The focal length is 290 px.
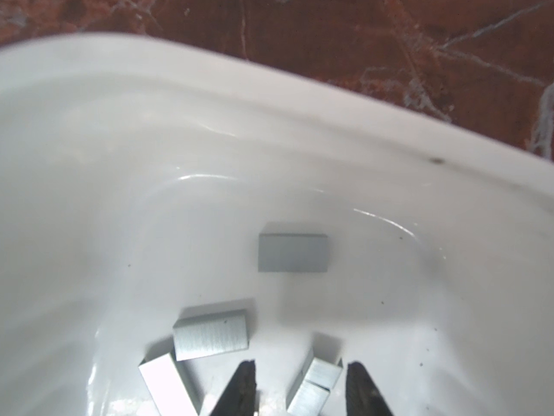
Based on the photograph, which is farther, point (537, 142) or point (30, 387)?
point (537, 142)

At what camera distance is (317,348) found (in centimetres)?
11.6

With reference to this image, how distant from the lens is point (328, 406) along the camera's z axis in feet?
0.385

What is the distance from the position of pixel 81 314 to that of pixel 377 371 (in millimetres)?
112

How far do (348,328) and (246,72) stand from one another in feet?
0.326

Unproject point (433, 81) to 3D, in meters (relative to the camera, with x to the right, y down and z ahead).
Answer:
(0.064, -0.048, 0.114)

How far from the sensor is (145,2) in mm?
109

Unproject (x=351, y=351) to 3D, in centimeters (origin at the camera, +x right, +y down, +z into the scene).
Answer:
(3.1, 5.4, 11.6)

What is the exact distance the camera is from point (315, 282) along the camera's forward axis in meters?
0.114

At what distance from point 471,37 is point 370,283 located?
0.102 m

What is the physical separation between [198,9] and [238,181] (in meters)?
0.061

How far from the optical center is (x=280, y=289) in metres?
0.114

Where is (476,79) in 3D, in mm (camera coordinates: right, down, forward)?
(83, -49, 114)

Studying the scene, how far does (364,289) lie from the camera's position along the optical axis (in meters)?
0.113

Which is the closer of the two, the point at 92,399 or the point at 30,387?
the point at 30,387

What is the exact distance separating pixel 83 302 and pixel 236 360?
0.190 ft

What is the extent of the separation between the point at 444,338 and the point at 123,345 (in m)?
0.123

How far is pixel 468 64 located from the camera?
4.48 inches

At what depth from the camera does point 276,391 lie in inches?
4.63

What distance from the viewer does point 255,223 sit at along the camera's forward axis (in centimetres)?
11.1
